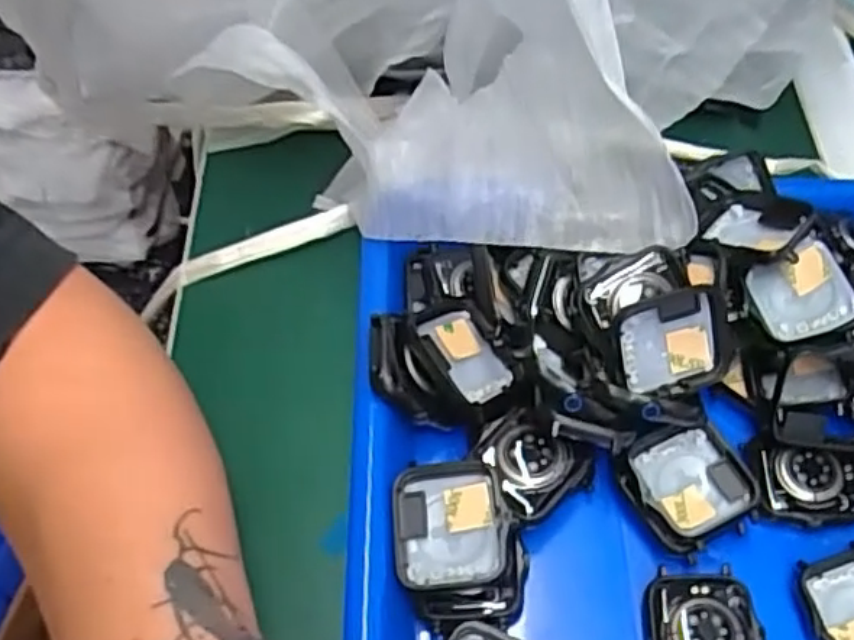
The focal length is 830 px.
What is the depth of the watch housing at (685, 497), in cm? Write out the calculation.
Endpoints: (650, 433), (721, 534)
Real size ~ 4.4 cm
Apparent size = sqrt((721 - 650)**2 + (534 - 433)**2) = 123 px
Depth = focal length * real size / apparent size = 830 * 4.4 / 123 = 29.7 cm
